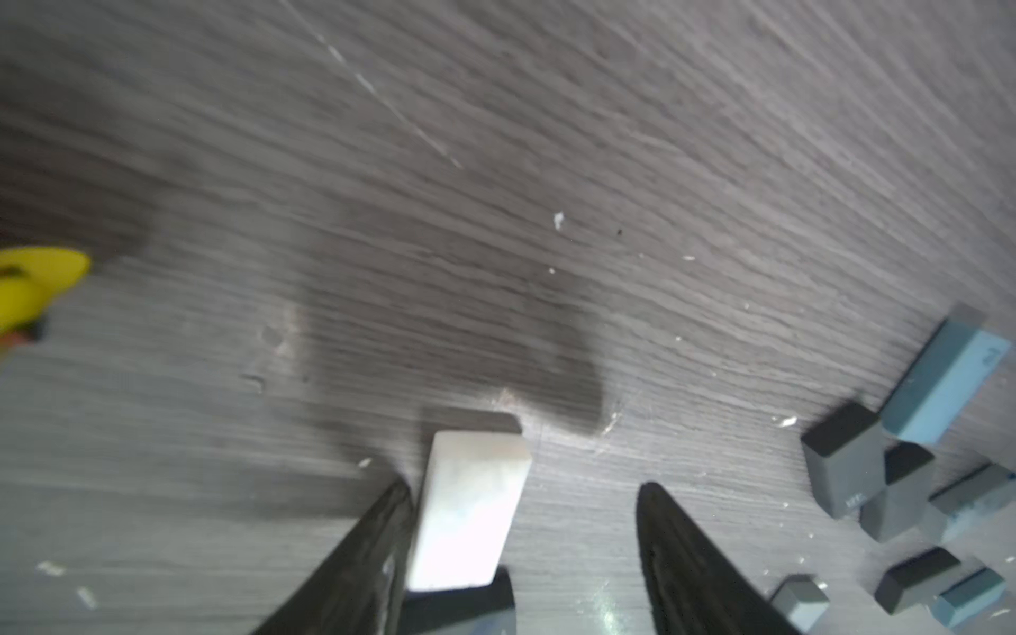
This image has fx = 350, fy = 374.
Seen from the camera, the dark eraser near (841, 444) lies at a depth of 0.122 m.
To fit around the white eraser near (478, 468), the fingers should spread 0.025 m.
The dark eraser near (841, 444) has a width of 0.027 m.
